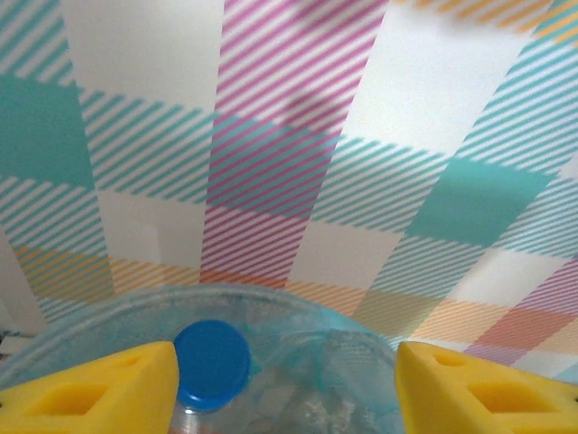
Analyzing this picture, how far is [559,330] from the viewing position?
46.6 centimetres

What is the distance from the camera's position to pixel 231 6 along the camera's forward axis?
0.672 feet

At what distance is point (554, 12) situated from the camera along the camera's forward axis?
210 mm

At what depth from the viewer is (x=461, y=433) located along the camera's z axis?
0.062 metres

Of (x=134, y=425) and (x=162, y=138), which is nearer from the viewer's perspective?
(x=134, y=425)

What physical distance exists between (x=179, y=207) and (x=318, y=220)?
11.7cm

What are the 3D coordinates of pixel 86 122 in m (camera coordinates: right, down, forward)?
(-0.138, -0.065, 0.254)

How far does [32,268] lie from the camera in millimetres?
366

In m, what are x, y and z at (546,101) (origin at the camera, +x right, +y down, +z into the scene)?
(0.169, -0.076, 0.248)

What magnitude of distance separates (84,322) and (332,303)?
0.275 meters

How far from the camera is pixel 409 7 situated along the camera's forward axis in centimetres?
20.7

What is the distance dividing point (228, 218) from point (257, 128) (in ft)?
0.304

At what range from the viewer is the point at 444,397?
0.067 meters

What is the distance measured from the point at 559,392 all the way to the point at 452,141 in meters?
0.231

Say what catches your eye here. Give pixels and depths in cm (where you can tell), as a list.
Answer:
- bin (96,314): 19.5 cm
- blue-capped bottle (212,364)

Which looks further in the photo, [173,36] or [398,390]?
[173,36]

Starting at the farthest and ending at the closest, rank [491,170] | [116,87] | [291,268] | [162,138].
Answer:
[291,268] → [491,170] → [162,138] → [116,87]

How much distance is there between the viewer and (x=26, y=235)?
0.333 m
